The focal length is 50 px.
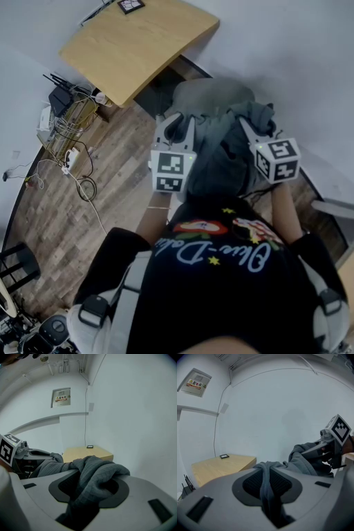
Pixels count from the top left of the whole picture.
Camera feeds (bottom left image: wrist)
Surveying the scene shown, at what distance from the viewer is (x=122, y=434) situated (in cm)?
41.1

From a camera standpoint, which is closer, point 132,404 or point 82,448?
point 132,404

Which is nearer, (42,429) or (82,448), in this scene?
(82,448)

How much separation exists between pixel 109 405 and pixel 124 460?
60.8 cm

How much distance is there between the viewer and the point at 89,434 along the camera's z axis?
1.201 m

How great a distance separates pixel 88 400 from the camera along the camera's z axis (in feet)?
3.043

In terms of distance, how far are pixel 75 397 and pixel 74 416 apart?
0.481m

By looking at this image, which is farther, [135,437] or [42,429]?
[42,429]

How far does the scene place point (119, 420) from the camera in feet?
1.387

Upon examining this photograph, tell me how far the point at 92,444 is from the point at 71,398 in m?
1.178

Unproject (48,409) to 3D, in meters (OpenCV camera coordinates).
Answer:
(-0.911, -0.750, 0.880)

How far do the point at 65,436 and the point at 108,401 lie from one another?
1022 mm

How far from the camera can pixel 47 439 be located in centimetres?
111.5

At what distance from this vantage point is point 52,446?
116.3 centimetres

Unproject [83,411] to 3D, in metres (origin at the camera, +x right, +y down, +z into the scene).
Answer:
(-0.120, -0.685, 1.033)

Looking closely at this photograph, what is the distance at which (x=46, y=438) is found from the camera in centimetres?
110.5

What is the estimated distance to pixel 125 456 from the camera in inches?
15.32
